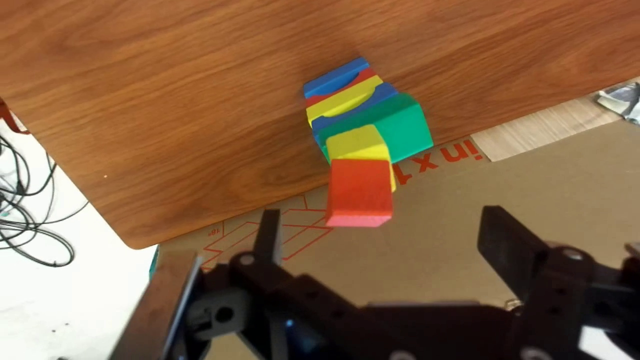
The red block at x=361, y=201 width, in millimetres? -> around 30 mm
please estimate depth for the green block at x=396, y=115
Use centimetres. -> around 20.7 cm
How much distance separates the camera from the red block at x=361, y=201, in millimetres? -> around 174 mm
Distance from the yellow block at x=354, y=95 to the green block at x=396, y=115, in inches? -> around 2.8 in
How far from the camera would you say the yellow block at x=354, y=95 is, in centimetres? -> around 27.0 cm
